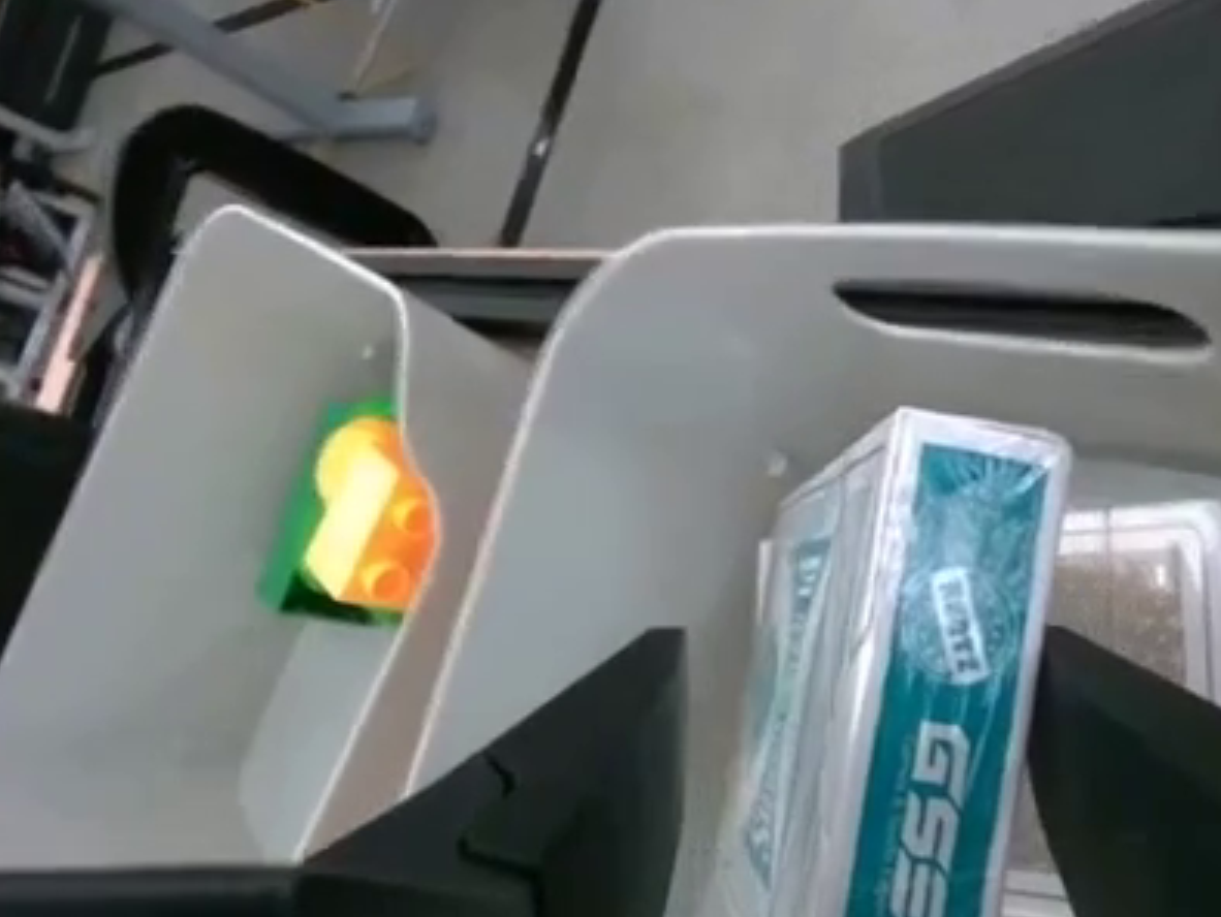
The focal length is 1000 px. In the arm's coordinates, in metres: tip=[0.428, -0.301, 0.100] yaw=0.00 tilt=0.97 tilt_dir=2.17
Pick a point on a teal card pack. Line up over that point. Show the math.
Teal card pack: pixel (912, 707)
Going straight down, the gripper lands at: (851, 665)
Gap right in the picture ≈ 0.010 m
Gap up in the picture ≈ -0.007 m
Picture right, in the arm's axes = (cos(yaw), sin(yaw)) = (cos(0.00), sin(0.00)) = (1.000, 0.000)
Picture up, in the arm's axes = (-sin(yaw), cos(yaw)) = (0.000, 1.000)
Move = gap right · picture right + gap up · picture up = 0.010 · (1.000, 0.000) + (-0.007) · (0.000, 1.000) = (0.010, -0.007) m
New position = tip + move = (0.428, -0.301) + (0.010, -0.007) = (0.438, -0.308) m
Length of the move = √(0.010² + (-0.007)²) = 0.012 m
Lined up already (within 0.02 m)? 0.012 < 0.02, so yes
